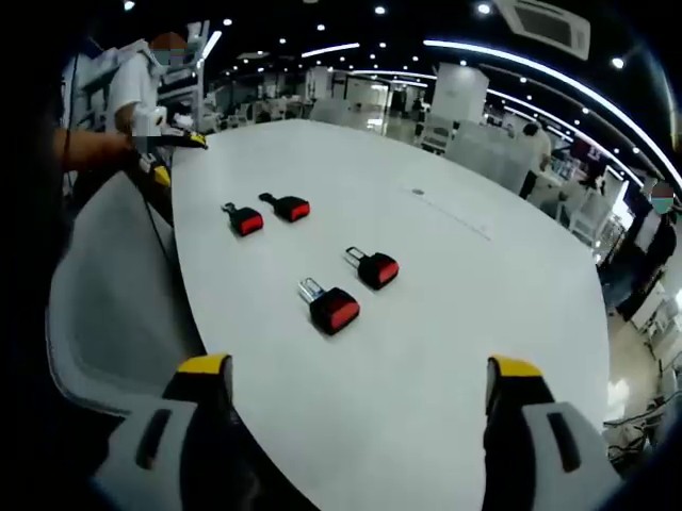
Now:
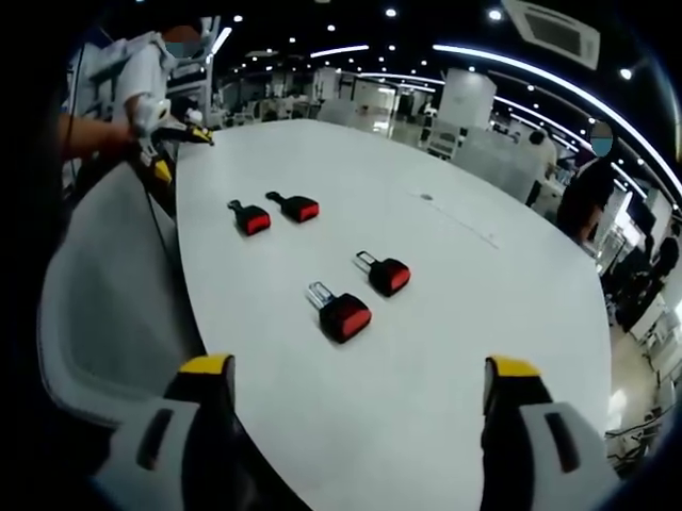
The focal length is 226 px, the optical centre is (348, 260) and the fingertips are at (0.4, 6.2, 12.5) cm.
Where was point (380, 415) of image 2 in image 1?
[373, 407]
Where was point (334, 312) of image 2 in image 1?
[324, 306]
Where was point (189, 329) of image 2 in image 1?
[188, 329]
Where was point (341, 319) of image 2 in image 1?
[331, 313]
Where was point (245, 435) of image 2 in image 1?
[246, 432]
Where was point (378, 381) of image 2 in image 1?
[369, 373]
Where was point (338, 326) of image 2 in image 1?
[328, 319]
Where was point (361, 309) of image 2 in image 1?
[350, 302]
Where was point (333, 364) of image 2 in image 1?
[326, 358]
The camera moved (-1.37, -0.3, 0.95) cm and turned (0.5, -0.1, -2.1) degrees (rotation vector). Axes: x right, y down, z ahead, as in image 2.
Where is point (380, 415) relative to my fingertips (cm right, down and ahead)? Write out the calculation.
Match in image 1: (373, 407)
Lens distortion: too large to triangulate
Depth: about 19.0 cm
Right of the camera: about 3.4 cm
Down from the camera: about 15.9 cm
Offset = (right, down, depth) - fingertips = (3.4, 15.9, 19.0) - (0.4, 6.2, 12.5) = (3.0, 9.7, 6.5) cm
Between the fingers? no
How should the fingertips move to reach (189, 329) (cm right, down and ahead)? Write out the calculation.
Match in image 1: (188, 329)
Lens distortion: too large to triangulate
Depth: about 24.7 cm
Right of the camera: about -22.2 cm
Down from the camera: about 9.6 cm
Offset = (right, down, depth) - fingertips = (-22.2, 9.6, 24.7) - (0.4, 6.2, 12.5) = (-22.6, 3.4, 12.2) cm
Between the fingers? no
